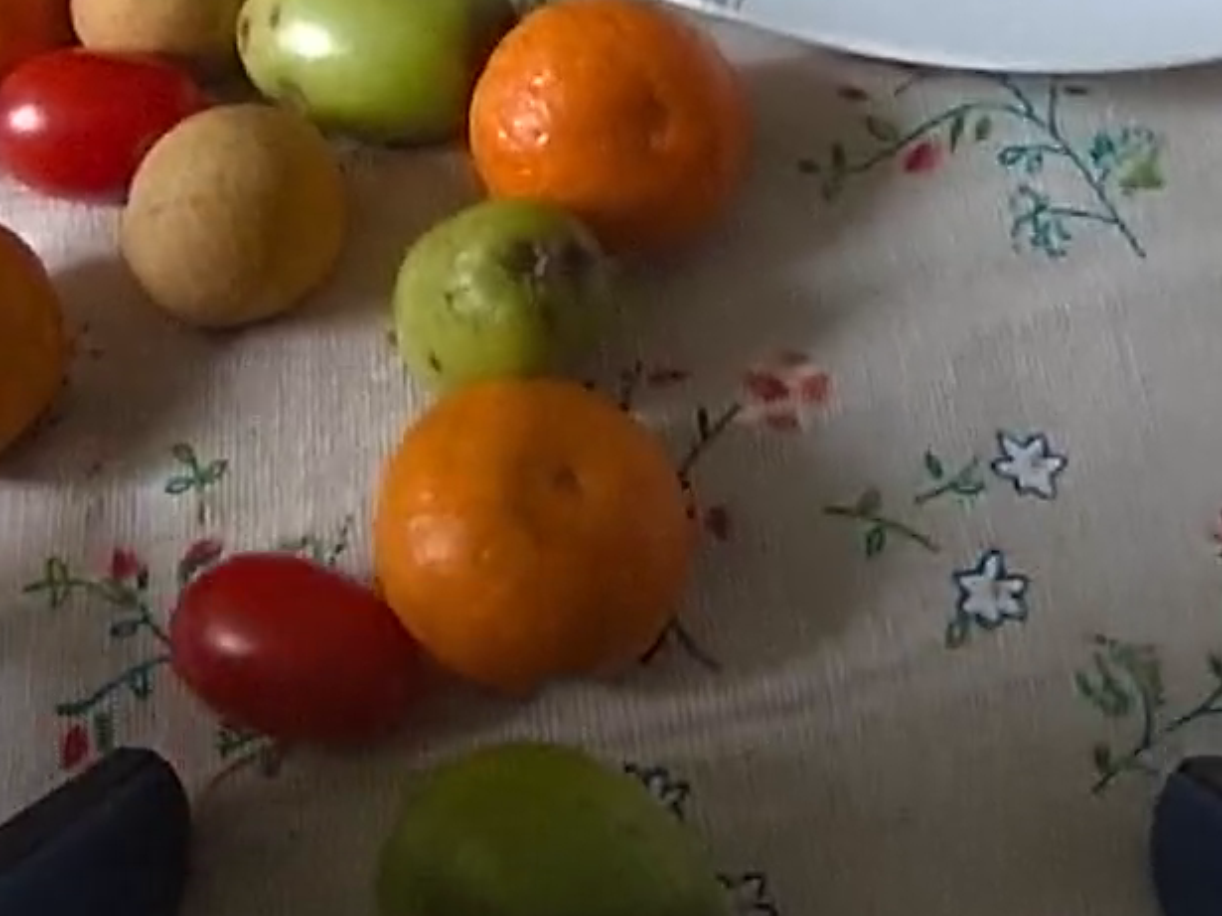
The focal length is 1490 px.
If a laser pointer held at the green fruit at column 545, row 903 put its dot on the cherry tomato at column 291, row 648, in which direction across the image was it shining, left or right?
Answer: left
Rotate this image 180 degrees: would the mandarin at column 527, row 529 then appear higher than the green fruit at column 545, row 903?
Answer: no
A person facing toward the camera: which side of the mandarin at column 527, row 529 is the cherry tomato at column 291, row 648 on for them, right or left?
Answer: right
Scanning this photo from top to bottom, which do you reach first, the cherry tomato at column 291, row 648 or the green fruit at column 545, row 903?
Answer: the cherry tomato
